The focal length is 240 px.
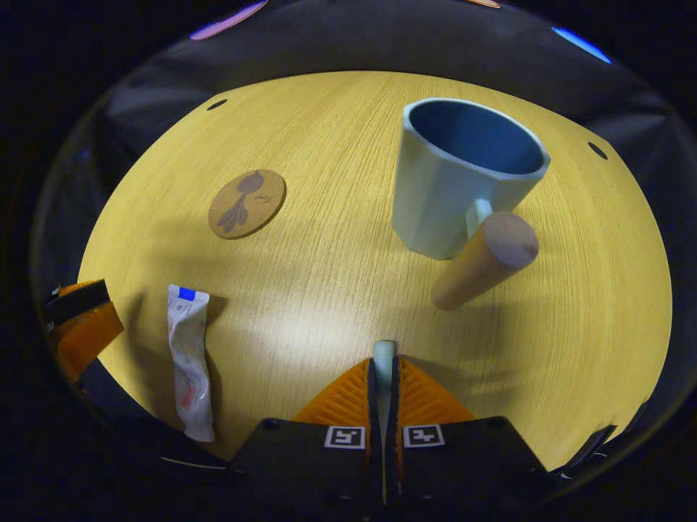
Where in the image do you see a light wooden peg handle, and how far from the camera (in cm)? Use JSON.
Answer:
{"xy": [487, 257], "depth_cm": 5.5}

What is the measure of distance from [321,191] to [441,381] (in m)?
0.176

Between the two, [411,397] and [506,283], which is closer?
[411,397]

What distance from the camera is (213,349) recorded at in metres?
0.137

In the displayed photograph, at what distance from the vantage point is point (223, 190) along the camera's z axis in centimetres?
18.8

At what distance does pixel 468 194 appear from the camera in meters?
0.078

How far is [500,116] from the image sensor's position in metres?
0.079

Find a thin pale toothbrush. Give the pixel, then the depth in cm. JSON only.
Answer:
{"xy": [382, 359], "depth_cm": 12.0}

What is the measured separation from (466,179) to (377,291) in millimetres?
93

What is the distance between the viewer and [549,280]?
12.7 centimetres

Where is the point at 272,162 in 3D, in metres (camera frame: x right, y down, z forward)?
(-0.077, -0.108, 0.198)

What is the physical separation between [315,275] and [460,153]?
131 mm

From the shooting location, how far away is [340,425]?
0.069m

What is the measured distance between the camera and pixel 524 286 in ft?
0.423

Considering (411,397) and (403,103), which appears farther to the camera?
(403,103)

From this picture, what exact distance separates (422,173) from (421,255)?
0.075 meters

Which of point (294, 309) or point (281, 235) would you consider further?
point (281, 235)

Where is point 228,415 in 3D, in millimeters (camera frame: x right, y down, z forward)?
(-97, 127, 117)

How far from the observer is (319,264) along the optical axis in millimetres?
153
